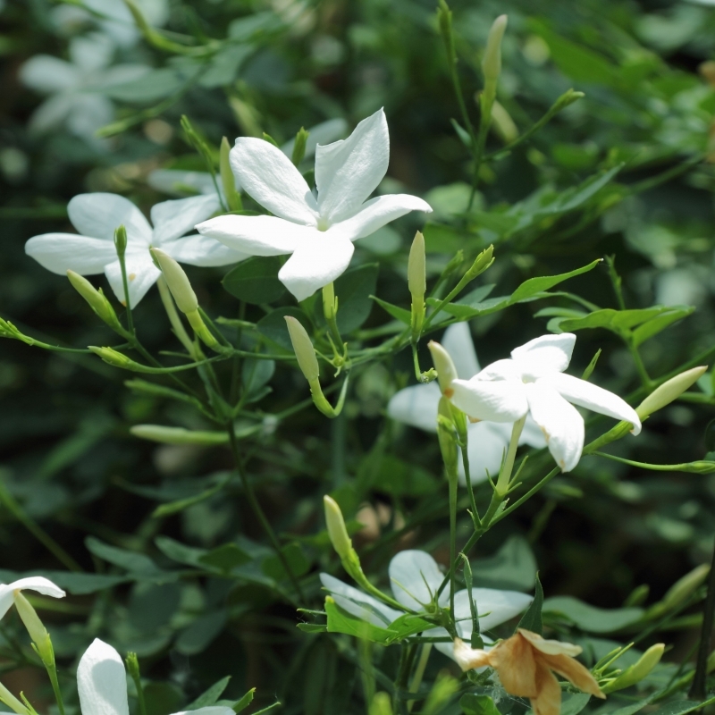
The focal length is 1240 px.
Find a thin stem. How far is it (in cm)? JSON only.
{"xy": [260, 512], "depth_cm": 23.8}
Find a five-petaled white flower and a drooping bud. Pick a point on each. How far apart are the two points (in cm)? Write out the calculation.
Five-petaled white flower: at (311, 213), depth ≈ 21.2 cm
Drooping bud: at (183, 295), depth ≈ 20.7 cm
Gap in the image plane ≈ 2.5 cm
Depth gap = 21.2 - 20.7 = 0.5 cm
Total distance = √(gap in the image plane² + depth gap²) = √(2.5² + 0.5²) = 2.5 cm
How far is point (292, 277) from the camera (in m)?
0.190
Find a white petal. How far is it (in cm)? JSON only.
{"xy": [256, 234], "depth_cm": 19.9}
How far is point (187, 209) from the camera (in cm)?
23.3
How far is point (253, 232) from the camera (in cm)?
19.9
